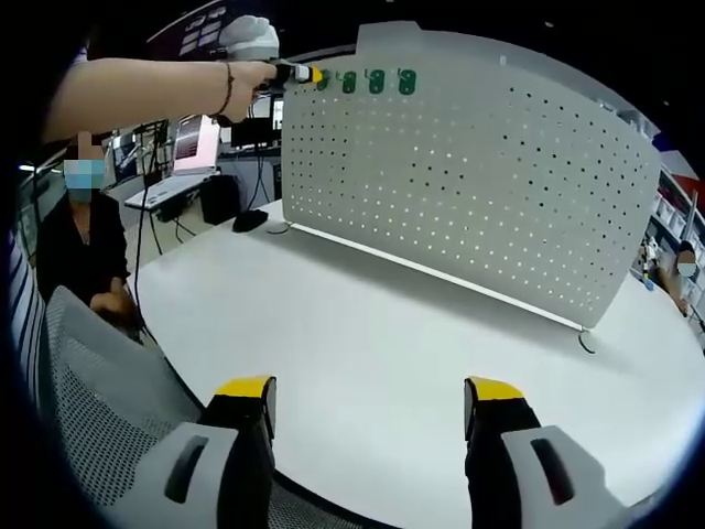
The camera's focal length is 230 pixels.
Input: What's the length of the vector from the white table located at (364,331) to the point at (539,197), in meters? Answer in a sentence.
Output: The distance separating the white table located at (364,331) and the point at (539,197) is roughly 0.310 m.
Input: Between the point at (399,406) and the white table located at (364,331), which is further from where the shot was taken? Answer in a sentence.
Output: When the white table located at (364,331) and the point at (399,406) are compared by camera distance, the farther is the white table located at (364,331).
Input: How far is the point at (340,288) from me, looking through this camera, in meters? Answer in a sentence.
Output: The point at (340,288) has a depth from the camera of 0.353 m.
